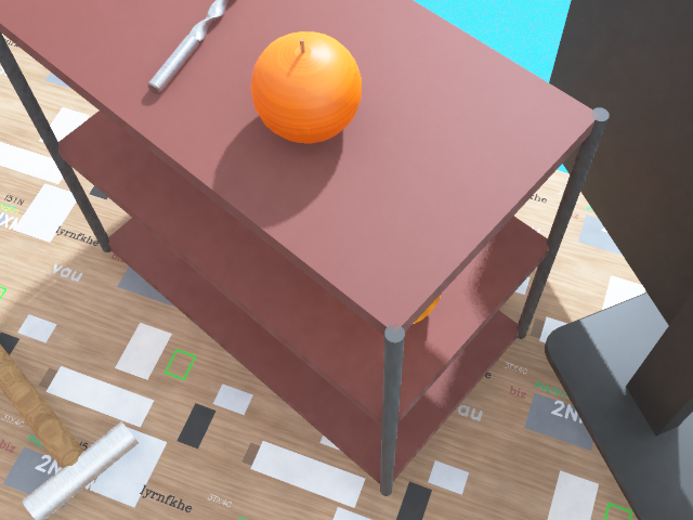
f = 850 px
In camera coordinates, the hammer @ 25,400 has a depth of 0.824 meters.
In camera coordinates, the monitor @ 670,209 has a depth of 0.693 meters.
In camera coordinates, the spot at 243,453 has a depth of 0.818 meters.
